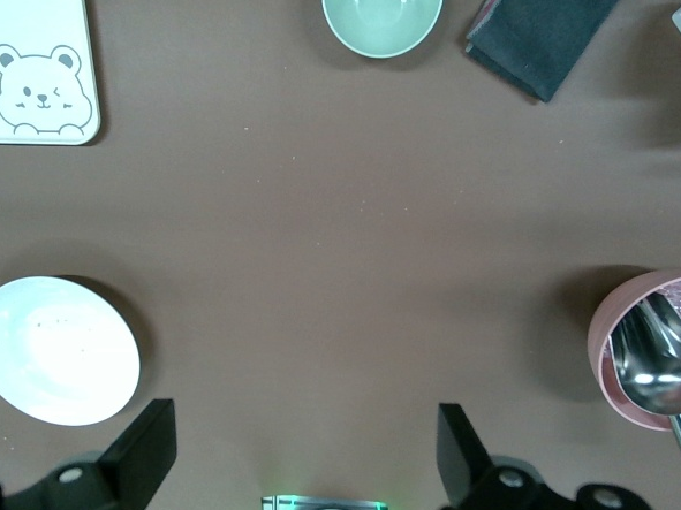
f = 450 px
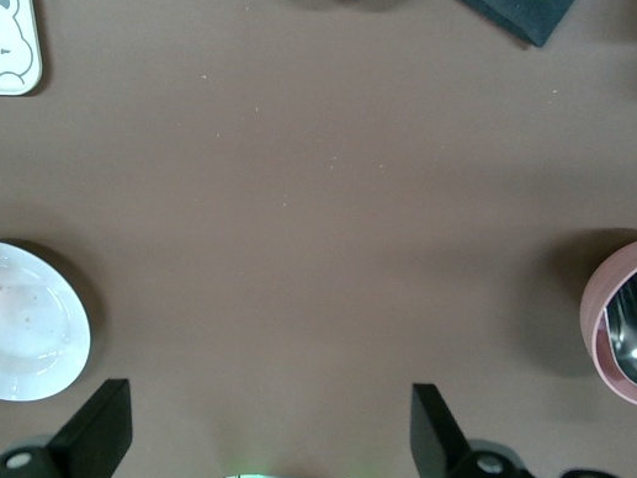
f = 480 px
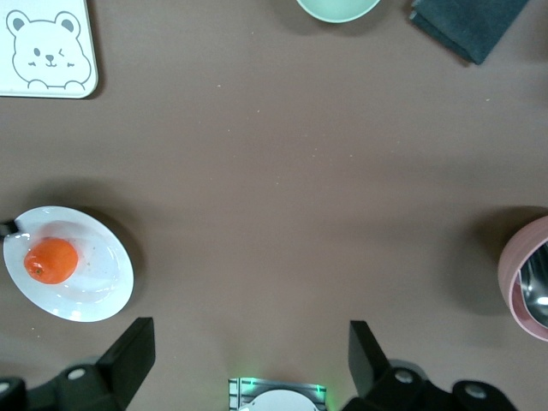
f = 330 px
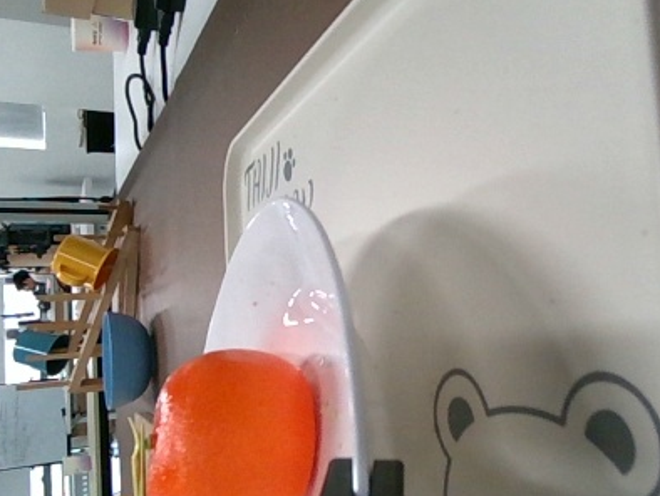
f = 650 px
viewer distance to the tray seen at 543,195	178 mm
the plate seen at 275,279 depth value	259 mm
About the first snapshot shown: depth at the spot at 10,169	557 mm
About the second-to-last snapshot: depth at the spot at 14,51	471 mm
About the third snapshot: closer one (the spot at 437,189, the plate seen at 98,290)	the spot at 437,189
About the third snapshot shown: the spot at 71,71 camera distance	473 mm
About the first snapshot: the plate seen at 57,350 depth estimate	624 mm
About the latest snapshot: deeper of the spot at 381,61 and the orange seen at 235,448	the spot at 381,61
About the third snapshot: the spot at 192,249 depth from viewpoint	569 mm
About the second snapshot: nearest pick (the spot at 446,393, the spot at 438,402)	the spot at 438,402
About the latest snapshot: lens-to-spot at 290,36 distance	388 mm
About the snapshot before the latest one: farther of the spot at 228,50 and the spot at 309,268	the spot at 309,268
